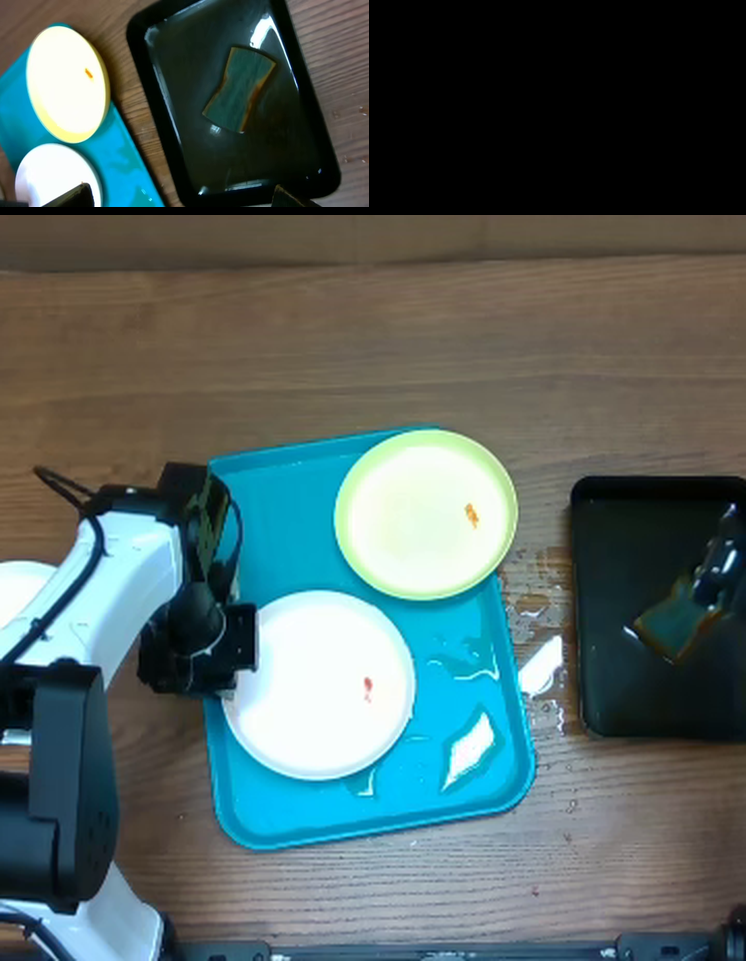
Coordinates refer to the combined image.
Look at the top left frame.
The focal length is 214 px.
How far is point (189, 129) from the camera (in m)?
0.30
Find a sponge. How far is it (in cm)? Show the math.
Position in the image: (239, 88)
Opposite edges: (222, 126), (255, 52)
Apparent size = √((255 − 222)² + (126 − 52)²) = 81 px
Actual size ≈ 9.2 cm
Distance = focal length × actual size ÷ apparent size = 214 × 9.2 ÷ 81 = 24.3 cm
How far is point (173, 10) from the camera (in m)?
0.28
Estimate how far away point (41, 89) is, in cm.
38.3
